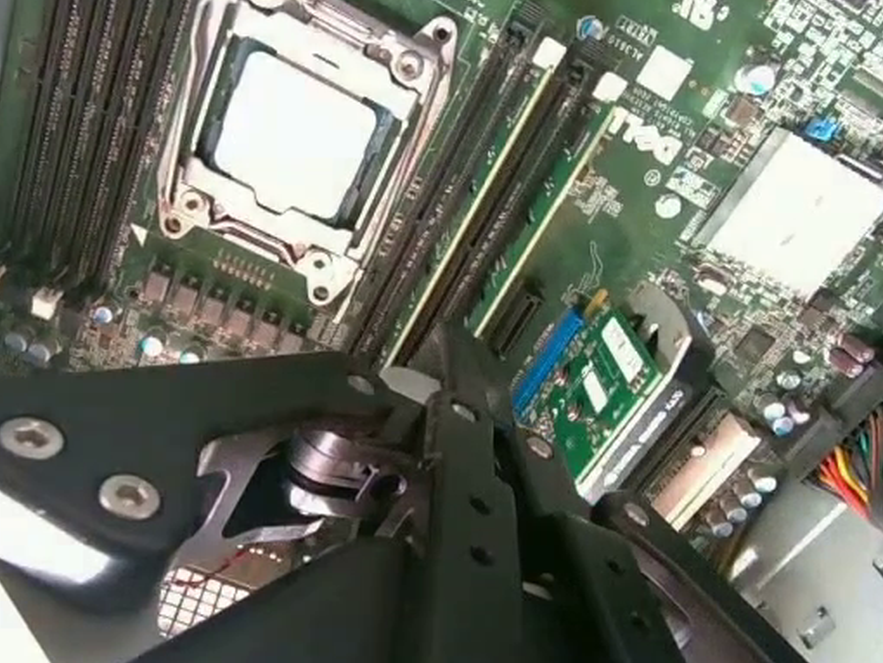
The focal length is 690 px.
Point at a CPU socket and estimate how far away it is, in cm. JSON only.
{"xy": [309, 104], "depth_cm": 21.1}
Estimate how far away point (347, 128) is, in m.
0.214
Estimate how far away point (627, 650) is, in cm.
8.0
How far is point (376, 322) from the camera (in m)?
0.252
